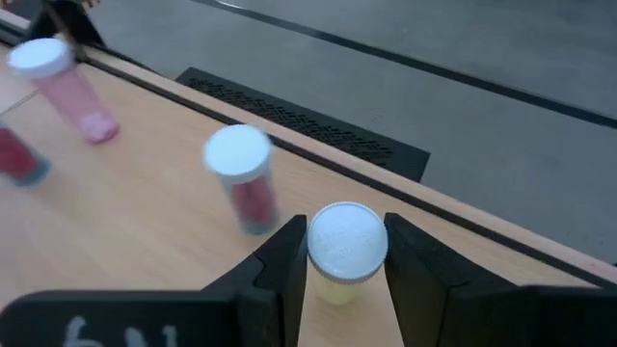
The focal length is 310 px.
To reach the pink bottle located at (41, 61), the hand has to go left.
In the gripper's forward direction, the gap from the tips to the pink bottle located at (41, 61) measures 8.0 centimetres.
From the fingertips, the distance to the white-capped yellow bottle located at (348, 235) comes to 1.2 centimetres.
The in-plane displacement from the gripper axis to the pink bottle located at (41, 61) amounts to 15.6 centimetres to the left and 5.5 centimetres up.
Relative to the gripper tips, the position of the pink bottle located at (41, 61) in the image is higher.
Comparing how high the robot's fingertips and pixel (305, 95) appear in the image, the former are lower.
